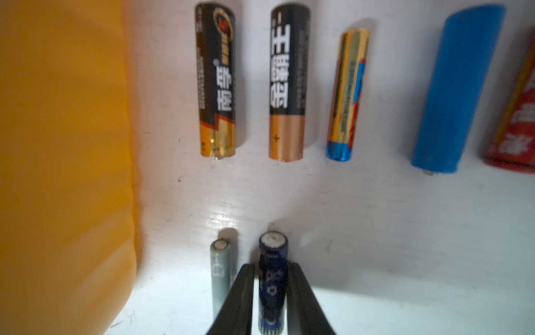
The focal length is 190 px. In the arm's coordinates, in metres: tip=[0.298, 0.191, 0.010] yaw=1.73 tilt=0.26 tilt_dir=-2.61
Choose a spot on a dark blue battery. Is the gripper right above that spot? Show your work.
Dark blue battery: pixel (272, 252)
Spot straight below the gripper: (267, 273)
Gap right in the picture ≈ 0.003 m
Gap up in the picture ≈ 0.020 m
Picture right, in the arm's axes = (cos(yaw), sin(yaw)) = (cos(1.73), sin(1.73)) = (-0.159, 0.987)
Picture up, in the arm's axes = (-sin(yaw), cos(yaw)) = (-0.987, -0.159)
Move = gap right × picture right + gap up × picture up = 0.003 × (-0.159, 0.987) + 0.020 × (-0.987, -0.159) = (-0.020, 0.000) m
New position = tip + move = (0.298, 0.191) + (-0.020, 0.000) = (0.278, 0.191) m
Distance to move = √((-0.020)² + 0.000²) = 0.02000 m
Lined up (within 0.02 m)? 0.02000 ≥ 0.02, so no
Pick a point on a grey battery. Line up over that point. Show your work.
Grey battery: pixel (221, 269)
Spot straight below the gripper: (267, 273)
Gap right in the picture ≈ -0.021 m
Gap up in the picture ≈ 0.007 m
Picture right, in the arm's axes = (cos(yaw), sin(yaw)) = (cos(1.73), sin(1.73)) = (-0.159, 0.987)
Picture up, in the arm's axes = (-sin(yaw), cos(yaw)) = (-0.987, -0.159)
Move = gap right × picture right + gap up × picture up = -0.021 × (-0.159, 0.987) + 0.007 × (-0.987, -0.159) = (-0.004, -0.022) m
New position = tip + move = (0.298, 0.191) + (-0.004, -0.022) = (0.294, 0.169) m
Distance to move = √((-0.004)² + (-0.022)²) = 0.022 m
Lined up before moving (within 0.02 m)? 0.022 ≥ 0.02, so no
